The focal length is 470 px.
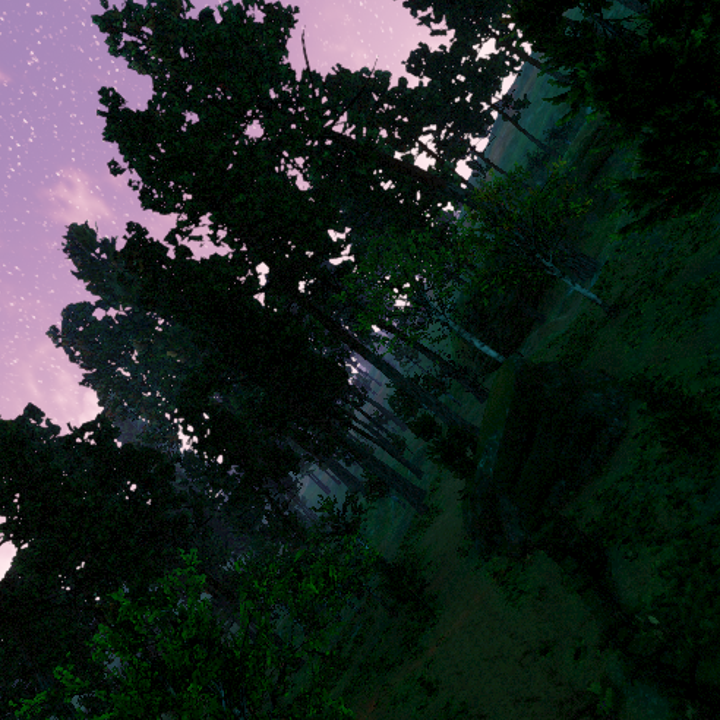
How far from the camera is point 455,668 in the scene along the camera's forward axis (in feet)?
62.1

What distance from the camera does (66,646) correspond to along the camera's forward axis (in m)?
32.1

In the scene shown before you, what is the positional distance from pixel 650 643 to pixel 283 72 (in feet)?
148

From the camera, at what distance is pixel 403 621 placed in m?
26.3

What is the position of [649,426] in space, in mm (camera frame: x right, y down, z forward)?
(11041, 2531, 19364)

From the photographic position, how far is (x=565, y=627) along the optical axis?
16.1 metres

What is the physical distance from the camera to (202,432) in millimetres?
44348

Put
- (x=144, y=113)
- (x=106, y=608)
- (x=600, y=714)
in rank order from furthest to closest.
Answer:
(x=144, y=113) → (x=106, y=608) → (x=600, y=714)

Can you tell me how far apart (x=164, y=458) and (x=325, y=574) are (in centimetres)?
2051

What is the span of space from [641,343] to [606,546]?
10.4 meters

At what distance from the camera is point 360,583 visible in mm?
25470

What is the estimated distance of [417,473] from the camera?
1789 inches

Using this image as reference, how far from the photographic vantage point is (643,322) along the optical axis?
23.4 m

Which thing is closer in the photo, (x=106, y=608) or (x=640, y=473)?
(x=640, y=473)

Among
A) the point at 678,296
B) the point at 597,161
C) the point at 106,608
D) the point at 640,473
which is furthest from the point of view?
the point at 597,161

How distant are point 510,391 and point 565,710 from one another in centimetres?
1137

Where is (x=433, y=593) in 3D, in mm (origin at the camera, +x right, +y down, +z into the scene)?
(3774, 12466, 26014)

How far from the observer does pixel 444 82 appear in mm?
58812

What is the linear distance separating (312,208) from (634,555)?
105 feet

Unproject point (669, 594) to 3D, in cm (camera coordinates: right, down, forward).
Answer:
(767, 587, 1274)

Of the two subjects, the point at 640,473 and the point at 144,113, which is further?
the point at 144,113

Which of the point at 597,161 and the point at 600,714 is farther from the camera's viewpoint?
the point at 597,161

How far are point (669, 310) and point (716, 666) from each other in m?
17.2
